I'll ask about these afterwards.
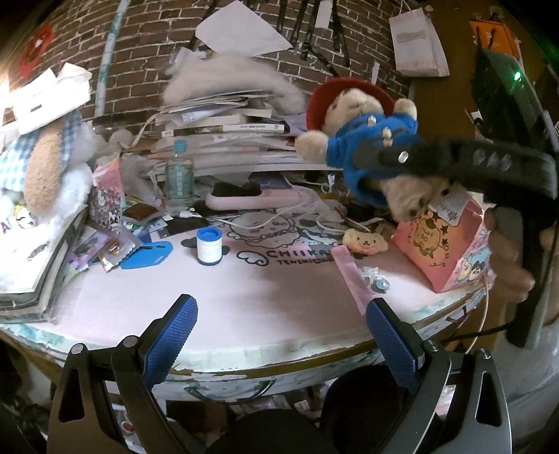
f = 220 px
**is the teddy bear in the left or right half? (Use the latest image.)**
Right.

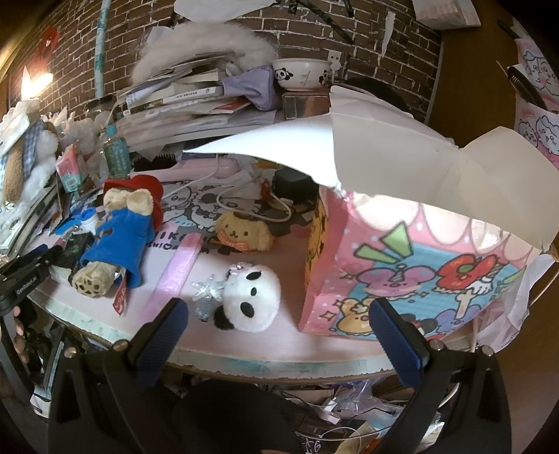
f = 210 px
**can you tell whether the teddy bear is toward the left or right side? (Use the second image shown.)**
Left.

